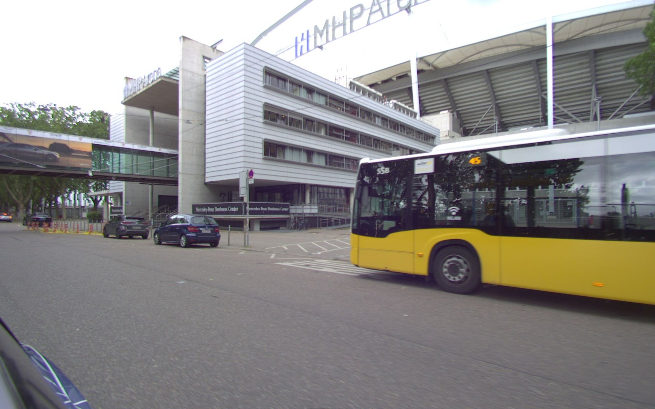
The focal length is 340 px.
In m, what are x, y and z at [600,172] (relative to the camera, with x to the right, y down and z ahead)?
(5.65, -0.62, 6.92)

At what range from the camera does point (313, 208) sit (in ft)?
98.9

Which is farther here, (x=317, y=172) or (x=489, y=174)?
(x=317, y=172)

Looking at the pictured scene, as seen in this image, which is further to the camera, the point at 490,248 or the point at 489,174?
the point at 489,174

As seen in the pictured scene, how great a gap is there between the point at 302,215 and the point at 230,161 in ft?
24.4

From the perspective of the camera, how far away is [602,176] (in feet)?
23.2

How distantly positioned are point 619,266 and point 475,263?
2395mm

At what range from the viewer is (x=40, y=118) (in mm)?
63664

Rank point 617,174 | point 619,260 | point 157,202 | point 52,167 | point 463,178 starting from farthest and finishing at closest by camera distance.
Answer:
point 157,202 → point 52,167 → point 463,178 → point 617,174 → point 619,260

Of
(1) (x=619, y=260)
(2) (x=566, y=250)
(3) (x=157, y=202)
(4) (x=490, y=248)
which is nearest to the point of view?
(1) (x=619, y=260)

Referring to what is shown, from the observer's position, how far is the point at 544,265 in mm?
5661

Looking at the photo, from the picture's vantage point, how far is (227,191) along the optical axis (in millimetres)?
34782

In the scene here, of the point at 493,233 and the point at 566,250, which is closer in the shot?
the point at 566,250

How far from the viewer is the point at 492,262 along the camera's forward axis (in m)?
6.18

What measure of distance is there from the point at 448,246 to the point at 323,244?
10.8m

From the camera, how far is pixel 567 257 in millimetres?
5443

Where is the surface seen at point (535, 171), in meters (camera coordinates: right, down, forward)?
(4.53, -0.67, 7.25)

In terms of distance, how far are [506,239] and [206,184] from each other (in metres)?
30.6

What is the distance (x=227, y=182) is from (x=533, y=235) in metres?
27.8

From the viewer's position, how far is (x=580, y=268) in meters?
5.33

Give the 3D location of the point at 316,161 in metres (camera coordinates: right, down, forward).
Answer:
(-0.54, -3.96, 33.29)

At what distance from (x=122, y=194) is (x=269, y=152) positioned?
2636cm

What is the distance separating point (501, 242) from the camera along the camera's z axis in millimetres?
6130
